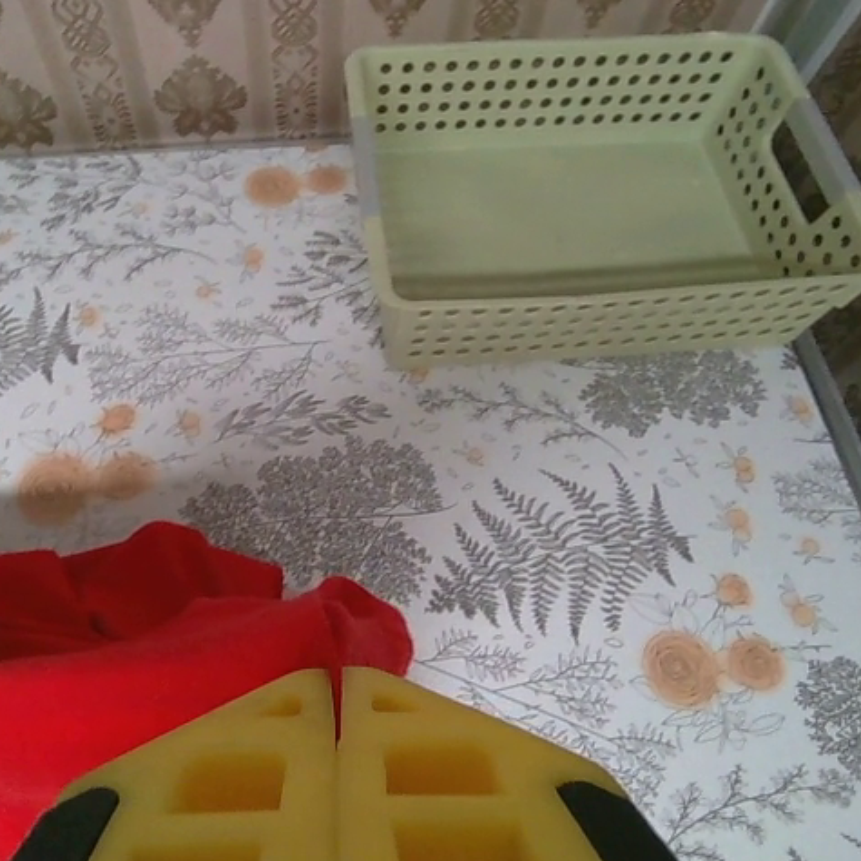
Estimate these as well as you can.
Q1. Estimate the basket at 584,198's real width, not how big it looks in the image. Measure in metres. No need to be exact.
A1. Looks like 0.29 metres.

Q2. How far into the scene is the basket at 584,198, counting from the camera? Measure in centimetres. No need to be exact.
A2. 51 centimetres, roughly.

